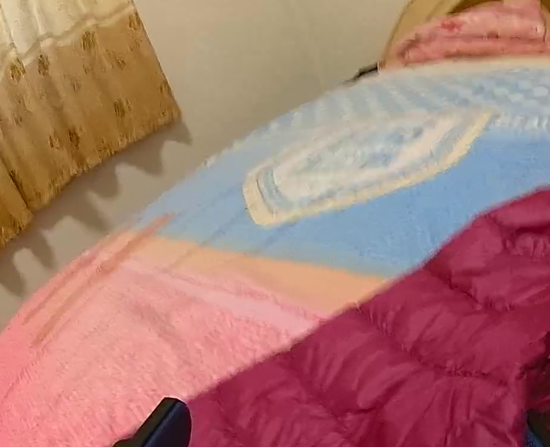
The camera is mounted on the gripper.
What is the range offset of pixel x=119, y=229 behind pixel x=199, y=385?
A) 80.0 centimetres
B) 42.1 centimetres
B
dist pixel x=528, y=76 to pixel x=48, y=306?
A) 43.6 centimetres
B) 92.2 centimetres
B
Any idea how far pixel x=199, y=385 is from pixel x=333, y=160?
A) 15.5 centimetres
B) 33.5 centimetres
B
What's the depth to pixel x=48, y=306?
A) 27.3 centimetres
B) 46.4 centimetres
B
